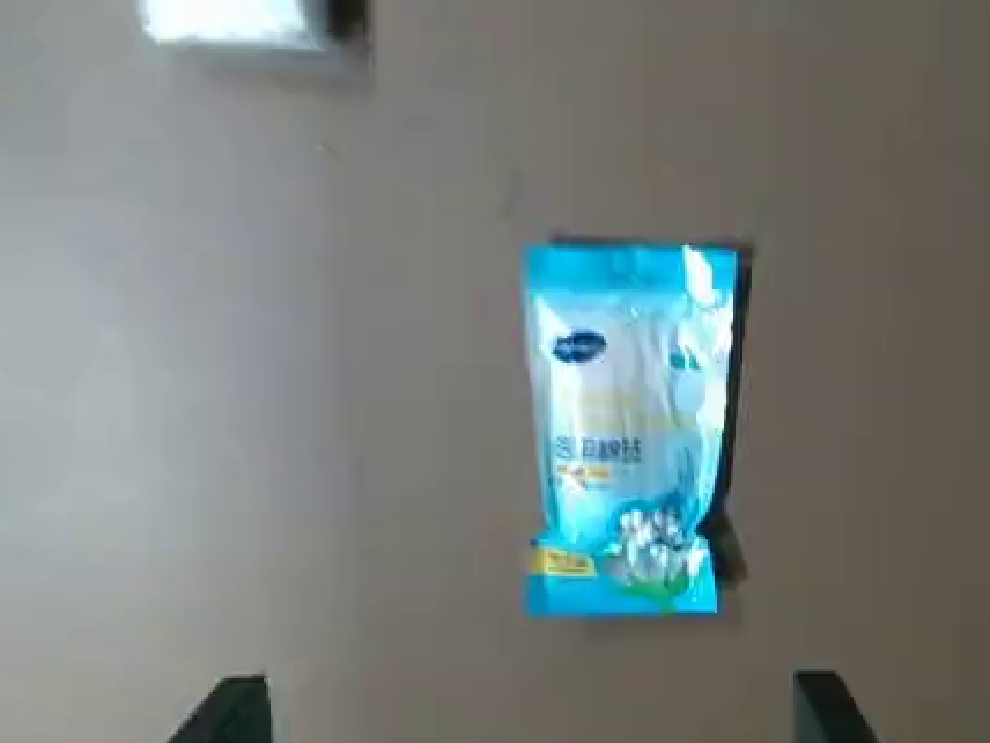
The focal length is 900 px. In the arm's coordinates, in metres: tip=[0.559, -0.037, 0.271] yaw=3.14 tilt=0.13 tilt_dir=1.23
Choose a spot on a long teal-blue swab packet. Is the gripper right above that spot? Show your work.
Long teal-blue swab packet: pixel (628, 322)
Spot straight below the gripper: (595, 354)
Error right in the picture ≈ 0.015 m
Error up in the picture ≈ 0.014 m
Picture right, in the arm's axes = (cos(yaw), sin(yaw)) = (cos(3.14), sin(3.14)) = (-1.000, 0.002)
Picture up, in the arm's axes = (-sin(yaw), cos(yaw)) = (-0.002, -1.000)
Move = error right · picture right + error up · picture up = 0.015 · (-1.000, 0.002) + 0.014 · (-0.002, -1.000) = (-0.015, -0.014) m
Goal = tip + move = (0.559, -0.037) + (-0.015, -0.014) = (0.544, -0.051) m
Length of the move = √((-0.015)² + (-0.014)²) = 0.021 m
Lined up (within 0.02 m)? 0.021 ≥ 0.02, so no
